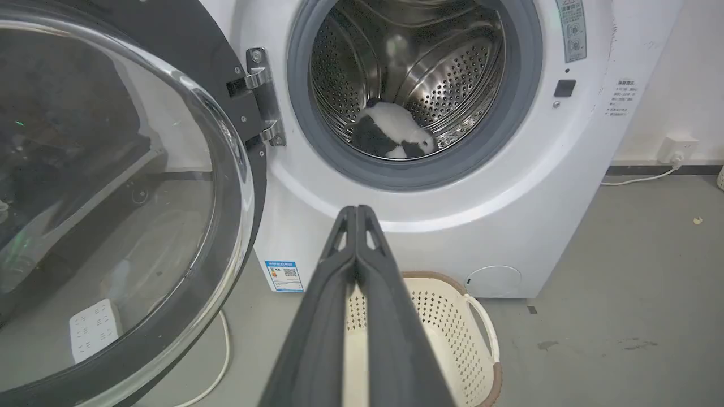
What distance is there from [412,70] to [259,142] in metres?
0.49

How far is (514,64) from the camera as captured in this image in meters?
0.36

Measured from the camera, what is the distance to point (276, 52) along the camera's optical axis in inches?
14.45

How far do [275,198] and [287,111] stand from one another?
157 mm

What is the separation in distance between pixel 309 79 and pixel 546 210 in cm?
43.6

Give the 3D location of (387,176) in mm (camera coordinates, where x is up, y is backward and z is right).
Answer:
(35, -477, 45)

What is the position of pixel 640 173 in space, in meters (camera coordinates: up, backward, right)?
(0.088, -0.979, 1.038)

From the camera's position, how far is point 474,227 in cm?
49.6

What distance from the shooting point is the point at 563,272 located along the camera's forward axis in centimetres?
69.6

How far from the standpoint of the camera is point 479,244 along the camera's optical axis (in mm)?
520

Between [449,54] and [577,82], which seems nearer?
[577,82]

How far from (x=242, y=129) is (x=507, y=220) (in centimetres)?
44.8

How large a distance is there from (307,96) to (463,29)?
1.449 feet

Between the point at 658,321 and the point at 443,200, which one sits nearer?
the point at 443,200

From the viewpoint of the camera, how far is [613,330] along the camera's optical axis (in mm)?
568

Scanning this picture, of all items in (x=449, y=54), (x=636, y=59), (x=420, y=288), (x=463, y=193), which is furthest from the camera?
(x=449, y=54)

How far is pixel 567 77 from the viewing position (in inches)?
13.93

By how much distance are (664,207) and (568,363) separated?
28.98 inches

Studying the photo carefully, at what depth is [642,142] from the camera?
3.061ft

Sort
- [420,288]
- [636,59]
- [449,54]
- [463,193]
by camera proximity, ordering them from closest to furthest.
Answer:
1. [636,59]
2. [463,193]
3. [420,288]
4. [449,54]

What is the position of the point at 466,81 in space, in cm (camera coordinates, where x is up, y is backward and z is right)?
(27.9, -65.5, 25.2)

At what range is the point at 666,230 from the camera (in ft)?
2.54
